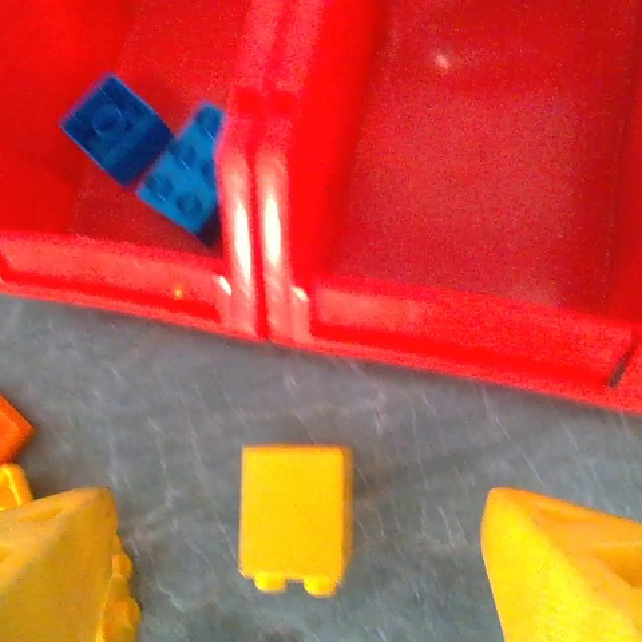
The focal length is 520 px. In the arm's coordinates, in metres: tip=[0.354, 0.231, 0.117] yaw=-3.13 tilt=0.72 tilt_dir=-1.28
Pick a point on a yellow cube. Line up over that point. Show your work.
Yellow cube: at (293, 515)
Where the gripper would land: (361, 479)
Error right in the picture ≈ -0.018 m
Error up in the picture ≈ -0.010 m
Picture right, in the arm's axes = (cos(yaw), sin(yaw)) = (cos(-3.13), sin(-3.13)) = (-1.000, -0.012)
Picture up, in the arm's axes = (-sin(yaw), cos(yaw)) = (0.012, -1.000)
Move = error right × picture right + error up × picture up = -0.018 × (-1.000, -0.012) + (-0.010) × (0.012, -1.000) = (0.018, 0.010) m
Goal = tip + move = (0.354, 0.231) + (0.018, 0.010) = (0.372, 0.241) m
Length of the move = √(0.018² + 0.010²) = 0.021 m
Already lined up (within 0.02 m)? 0.021 ≥ 0.02, so no
